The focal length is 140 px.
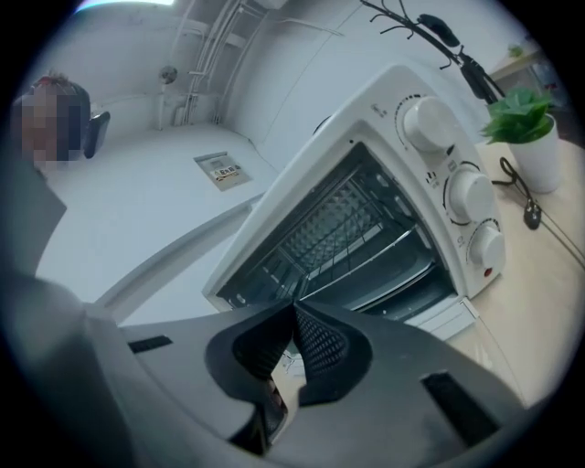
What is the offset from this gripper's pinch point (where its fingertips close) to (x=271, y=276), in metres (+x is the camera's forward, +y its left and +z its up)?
(0.249, 0.049, -0.077)

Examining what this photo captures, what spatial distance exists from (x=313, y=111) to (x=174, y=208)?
1.696m

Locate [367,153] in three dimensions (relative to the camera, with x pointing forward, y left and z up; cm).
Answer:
(10.1, -6.5, 6.5)

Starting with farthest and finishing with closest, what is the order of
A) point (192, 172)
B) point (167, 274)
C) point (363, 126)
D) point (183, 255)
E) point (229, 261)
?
point (192, 172)
point (183, 255)
point (167, 274)
point (229, 261)
point (363, 126)

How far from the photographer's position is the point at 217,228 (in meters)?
1.183

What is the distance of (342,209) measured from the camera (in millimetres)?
342

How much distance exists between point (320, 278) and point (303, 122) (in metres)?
1.710

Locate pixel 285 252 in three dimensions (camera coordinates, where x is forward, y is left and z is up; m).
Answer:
(0.440, 0.023, -0.079)

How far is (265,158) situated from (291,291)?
196.7 cm

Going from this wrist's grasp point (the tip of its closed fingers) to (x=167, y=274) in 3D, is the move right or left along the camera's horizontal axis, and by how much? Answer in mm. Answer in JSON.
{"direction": "left", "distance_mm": 914}

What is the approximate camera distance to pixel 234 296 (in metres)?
0.254

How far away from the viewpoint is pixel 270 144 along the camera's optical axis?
1.729 m

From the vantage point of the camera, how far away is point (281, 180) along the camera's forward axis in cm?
11.4

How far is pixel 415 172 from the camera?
7.9cm

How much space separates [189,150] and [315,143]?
6.094 ft

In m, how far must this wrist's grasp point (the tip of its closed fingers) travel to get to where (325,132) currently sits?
0.131

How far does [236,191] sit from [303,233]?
1.154 m

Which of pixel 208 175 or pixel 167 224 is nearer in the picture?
pixel 167 224

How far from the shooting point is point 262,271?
1.140ft

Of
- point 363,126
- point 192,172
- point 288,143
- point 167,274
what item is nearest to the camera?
point 363,126

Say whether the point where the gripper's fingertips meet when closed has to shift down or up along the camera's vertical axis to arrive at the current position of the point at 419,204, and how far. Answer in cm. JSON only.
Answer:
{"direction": "up", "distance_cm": 7.3}

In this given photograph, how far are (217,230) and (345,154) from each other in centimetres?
130.3

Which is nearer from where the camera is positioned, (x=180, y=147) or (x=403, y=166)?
(x=403, y=166)

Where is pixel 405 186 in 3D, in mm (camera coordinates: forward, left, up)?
(91, -92, 34)

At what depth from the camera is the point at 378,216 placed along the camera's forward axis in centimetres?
31.2

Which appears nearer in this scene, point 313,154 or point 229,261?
point 313,154

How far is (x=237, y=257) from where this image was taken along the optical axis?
163 millimetres
